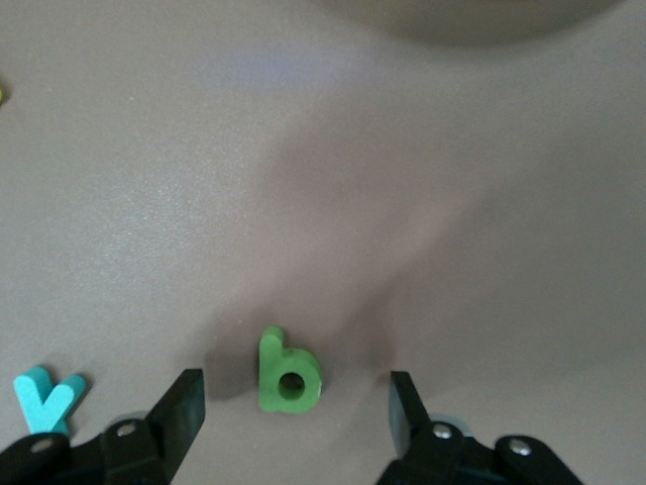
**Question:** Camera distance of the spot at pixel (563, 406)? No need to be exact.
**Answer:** 157 mm

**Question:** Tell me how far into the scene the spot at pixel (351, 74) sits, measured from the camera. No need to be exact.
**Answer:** 135 mm

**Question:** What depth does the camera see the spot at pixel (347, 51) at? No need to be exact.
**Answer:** 133 mm

